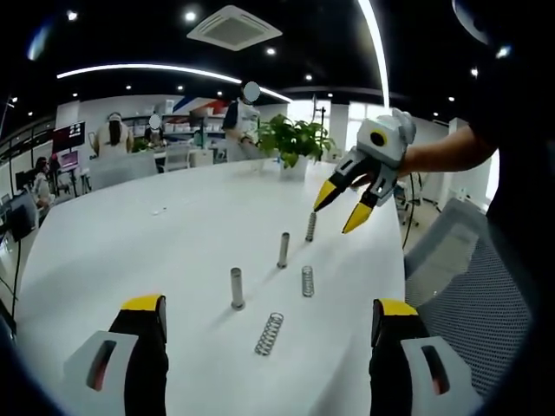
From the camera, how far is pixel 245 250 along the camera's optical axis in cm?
31.8

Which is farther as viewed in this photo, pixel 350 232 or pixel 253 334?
pixel 350 232

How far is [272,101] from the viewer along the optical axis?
5.29m

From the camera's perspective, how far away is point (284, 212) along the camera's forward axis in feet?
1.60

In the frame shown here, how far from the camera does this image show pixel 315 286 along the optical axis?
24.2cm

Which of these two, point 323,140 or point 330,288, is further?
point 323,140

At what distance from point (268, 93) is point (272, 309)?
19.981 ft

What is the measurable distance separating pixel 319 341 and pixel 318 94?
19.562ft

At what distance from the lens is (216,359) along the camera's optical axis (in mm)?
131

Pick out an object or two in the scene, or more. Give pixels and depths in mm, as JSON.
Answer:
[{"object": "pins", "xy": [236, 289], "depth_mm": 186}]

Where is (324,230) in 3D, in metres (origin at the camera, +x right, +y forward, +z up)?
(0.114, 0.410, -0.035)

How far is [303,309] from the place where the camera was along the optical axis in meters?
0.20

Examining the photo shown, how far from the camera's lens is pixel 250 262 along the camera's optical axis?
0.936 feet

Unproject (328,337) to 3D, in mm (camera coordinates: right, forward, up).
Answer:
(58, 163, -134)

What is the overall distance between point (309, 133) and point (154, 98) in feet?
16.93

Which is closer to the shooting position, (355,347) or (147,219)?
(355,347)

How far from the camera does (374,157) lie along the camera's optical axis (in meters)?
0.24

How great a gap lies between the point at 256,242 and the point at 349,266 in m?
0.17
